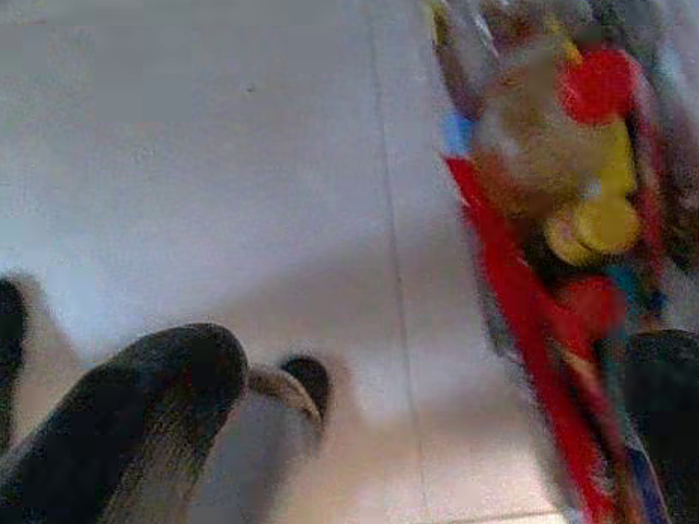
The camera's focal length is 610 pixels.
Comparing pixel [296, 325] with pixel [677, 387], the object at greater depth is pixel [296, 325].
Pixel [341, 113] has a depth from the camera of 66.9 centimetres.
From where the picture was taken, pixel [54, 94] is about 68.3 centimetres away.
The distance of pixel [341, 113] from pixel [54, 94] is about 31.0 centimetres.
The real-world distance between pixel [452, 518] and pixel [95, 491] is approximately 62.8 centimetres.
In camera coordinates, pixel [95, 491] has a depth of 6.1 centimetres.
